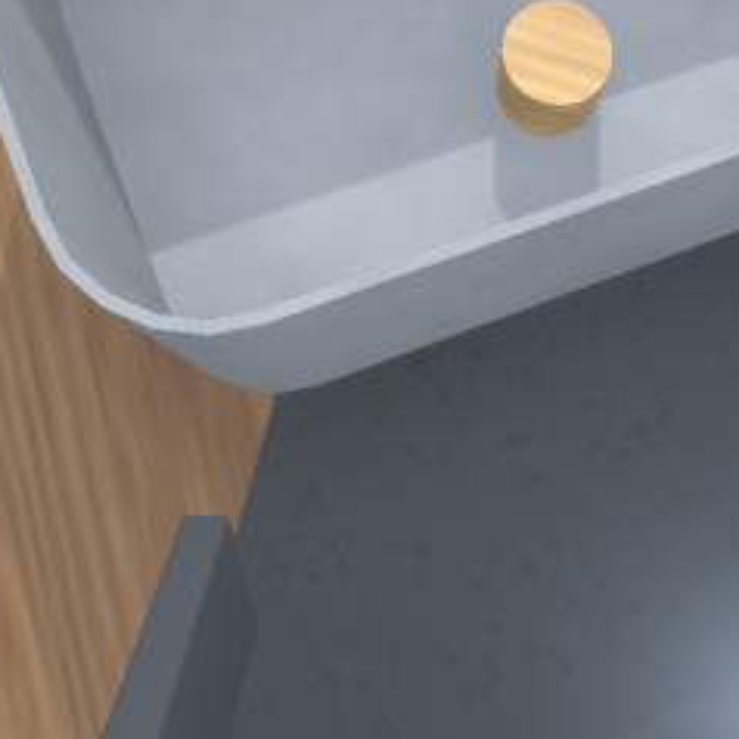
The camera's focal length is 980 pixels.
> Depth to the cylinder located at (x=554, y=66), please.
About 9.8 in.
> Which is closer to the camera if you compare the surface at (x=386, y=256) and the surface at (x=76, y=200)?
Pretty sure it's the surface at (x=76, y=200).
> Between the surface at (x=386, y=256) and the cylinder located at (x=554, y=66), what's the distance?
The distance is about 2.6 in.
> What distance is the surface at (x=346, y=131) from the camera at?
About 10.7 in.
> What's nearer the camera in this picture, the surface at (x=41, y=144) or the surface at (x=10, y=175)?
The closer one is the surface at (x=41, y=144).
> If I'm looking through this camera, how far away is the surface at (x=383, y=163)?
About 10.6 in.
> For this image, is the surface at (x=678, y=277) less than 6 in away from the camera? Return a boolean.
False
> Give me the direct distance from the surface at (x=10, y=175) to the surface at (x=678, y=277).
Roughly 7.2 in.
